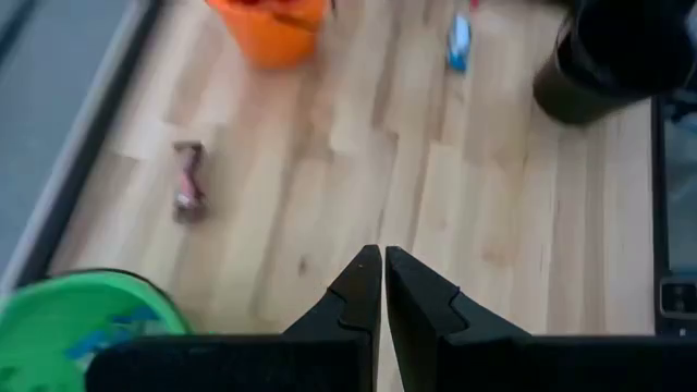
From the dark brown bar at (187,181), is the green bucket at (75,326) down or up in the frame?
Down.
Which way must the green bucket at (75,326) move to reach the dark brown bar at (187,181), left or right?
Right.
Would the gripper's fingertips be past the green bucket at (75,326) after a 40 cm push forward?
Yes.
